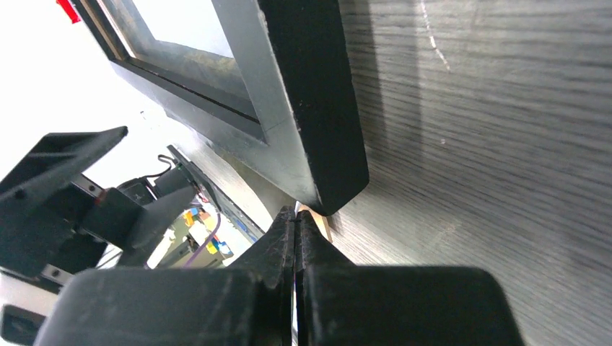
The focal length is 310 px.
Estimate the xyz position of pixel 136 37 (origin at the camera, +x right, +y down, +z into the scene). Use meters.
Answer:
(-0.143, -0.121, 0.266)

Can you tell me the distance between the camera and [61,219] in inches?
10.08

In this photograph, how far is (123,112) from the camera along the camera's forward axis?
2.485ft

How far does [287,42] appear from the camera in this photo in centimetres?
7.0

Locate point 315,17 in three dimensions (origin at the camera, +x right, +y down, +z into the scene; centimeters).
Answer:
(0.3, -3.7, 7.2)

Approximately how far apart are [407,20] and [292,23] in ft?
0.080

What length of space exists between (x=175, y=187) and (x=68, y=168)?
335mm

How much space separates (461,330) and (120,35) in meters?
0.366

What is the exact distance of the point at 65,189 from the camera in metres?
0.274

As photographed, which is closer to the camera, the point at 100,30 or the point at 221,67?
the point at 221,67

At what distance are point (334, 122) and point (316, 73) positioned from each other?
15mm

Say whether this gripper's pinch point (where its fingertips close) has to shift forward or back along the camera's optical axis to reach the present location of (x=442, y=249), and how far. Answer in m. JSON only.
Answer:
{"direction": "back", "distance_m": 0.046}

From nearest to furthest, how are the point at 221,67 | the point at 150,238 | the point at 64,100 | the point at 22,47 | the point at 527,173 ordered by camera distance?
the point at 527,173 → the point at 221,67 → the point at 150,238 → the point at 22,47 → the point at 64,100

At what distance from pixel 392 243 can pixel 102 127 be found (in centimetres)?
81.6

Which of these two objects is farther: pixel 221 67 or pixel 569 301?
pixel 221 67

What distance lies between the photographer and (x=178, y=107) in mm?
191

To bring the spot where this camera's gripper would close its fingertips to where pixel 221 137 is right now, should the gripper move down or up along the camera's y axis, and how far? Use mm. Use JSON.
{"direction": "up", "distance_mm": 37}

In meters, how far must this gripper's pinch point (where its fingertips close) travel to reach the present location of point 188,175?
0.459

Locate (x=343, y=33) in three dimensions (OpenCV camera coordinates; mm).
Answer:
(10, -36, 78)

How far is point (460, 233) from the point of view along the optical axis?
0.092 metres

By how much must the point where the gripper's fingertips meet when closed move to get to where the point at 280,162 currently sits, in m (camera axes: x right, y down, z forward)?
(-0.004, -0.023, -0.044)

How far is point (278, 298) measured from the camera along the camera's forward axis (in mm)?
46

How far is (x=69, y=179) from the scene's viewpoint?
0.751ft

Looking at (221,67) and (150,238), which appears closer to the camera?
(221,67)

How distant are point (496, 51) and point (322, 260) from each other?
6.0cm

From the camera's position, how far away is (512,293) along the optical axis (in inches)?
3.51

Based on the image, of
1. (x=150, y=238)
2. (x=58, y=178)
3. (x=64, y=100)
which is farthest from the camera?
(x=64, y=100)
